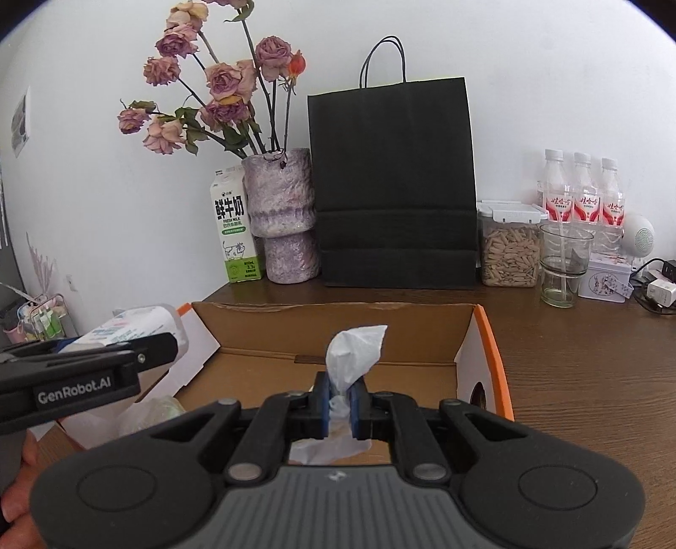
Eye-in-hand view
Q1. Please report the distance between the lens and the crumpled white tissue seen at [355, 351]. (in metres)
A1. 0.123 m

Q2. What's the 3D distance the crumpled white tissue seen at [355, 351] to the cardboard box seen at [295, 332]? (in metres)
A2. 0.224 m

Q3. For this photo, is the spot at [94, 150] or the cardboard box seen at [295, 332] closer to the camera?
A3. the cardboard box seen at [295, 332]

Q4. What's the z-distance of the spot at [328, 211] from the camera? (in metres)
A4. 0.496 m

